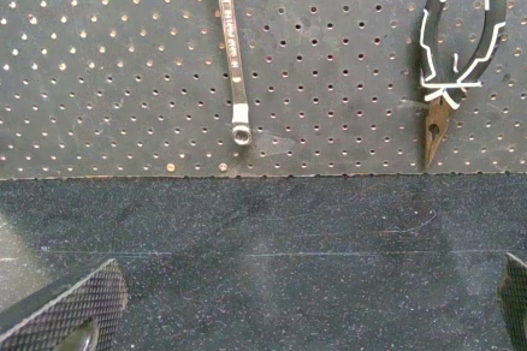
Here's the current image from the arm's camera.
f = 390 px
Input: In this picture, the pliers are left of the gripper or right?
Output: Right.
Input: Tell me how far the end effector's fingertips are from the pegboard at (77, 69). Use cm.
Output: Approx. 32.6 centimetres.
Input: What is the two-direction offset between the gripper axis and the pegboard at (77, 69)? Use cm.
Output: 21.2 centimetres to the left, 2.4 centimetres down.
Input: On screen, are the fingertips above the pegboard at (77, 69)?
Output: No.
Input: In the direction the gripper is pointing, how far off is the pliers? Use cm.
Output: Approx. 25.4 centimetres.
